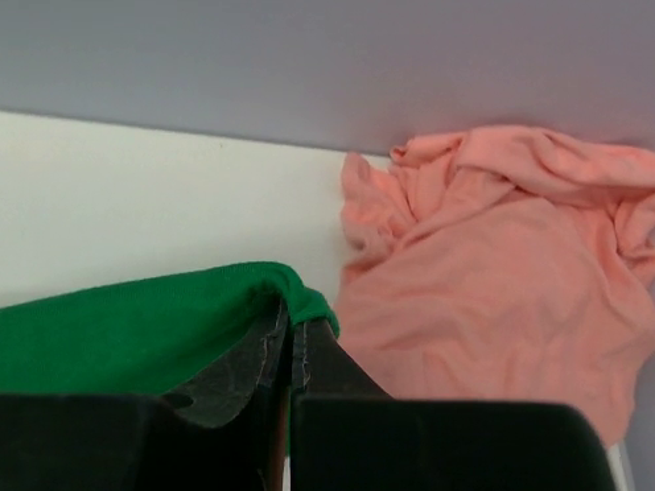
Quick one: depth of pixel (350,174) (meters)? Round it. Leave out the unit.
0.38
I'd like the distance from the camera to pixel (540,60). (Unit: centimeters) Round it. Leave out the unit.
31
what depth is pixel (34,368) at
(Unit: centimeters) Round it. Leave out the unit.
20
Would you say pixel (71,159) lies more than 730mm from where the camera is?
No
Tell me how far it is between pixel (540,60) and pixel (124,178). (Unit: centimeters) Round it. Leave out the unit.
27
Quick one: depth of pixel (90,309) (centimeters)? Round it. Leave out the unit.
19
